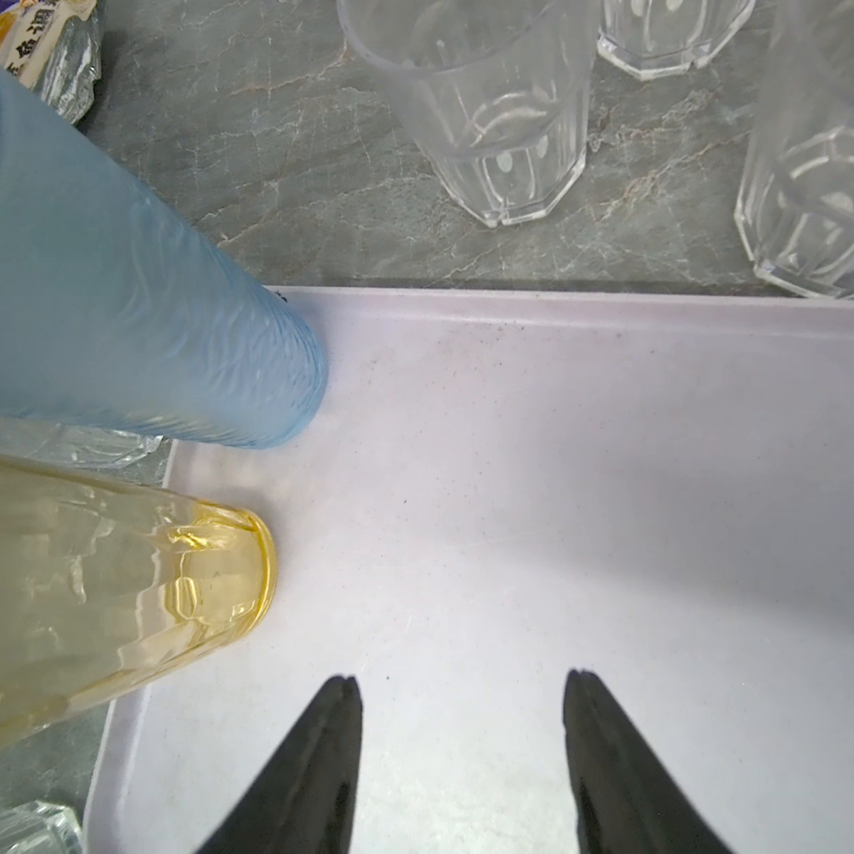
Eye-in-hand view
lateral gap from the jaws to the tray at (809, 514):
0.118 metres right
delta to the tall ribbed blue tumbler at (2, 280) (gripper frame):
0.101 metres left, 0.068 metres up and 0.043 metres forward
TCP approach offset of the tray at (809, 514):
0.072 metres
